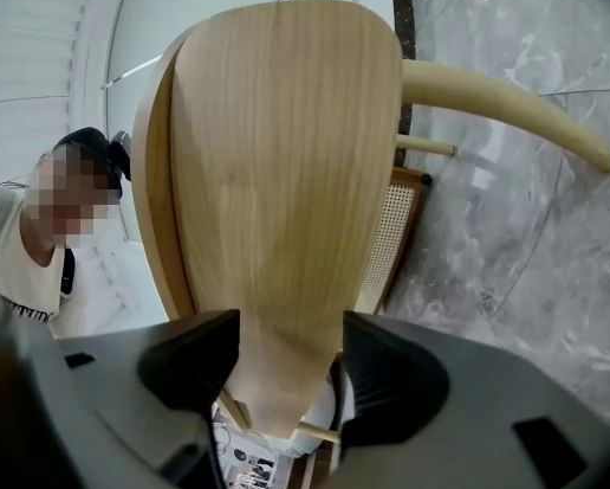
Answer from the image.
Prompt: Depth of the cane-webbed panel @ x=390, y=236 from the viewer in meters? Leave out the unit.
Response: 0.608

Prompt: Estimate the camera's range to the spot at x=335, y=188. Report lengths in meters. Leave out the unit.
Response: 0.091

Prompt: I'm trying to figure out if the spot at x=248, y=258 or the spot at x=309, y=117 is closer to the camera. Which?
Response: spot at x=309, y=117

Prompt: Guess how far the spot at x=208, y=139 is from the lens. Report lengths in meters. Leave out the unit.
Response: 0.088

Prompt: So how far is the spot at x=309, y=117 from the cane-webbed panel @ x=390, y=236 in meters? Leave out the unit.
Response: 0.612

Prompt: Farther one, the spot at x=226, y=287 or the spot at x=359, y=149?
Response: spot at x=226, y=287

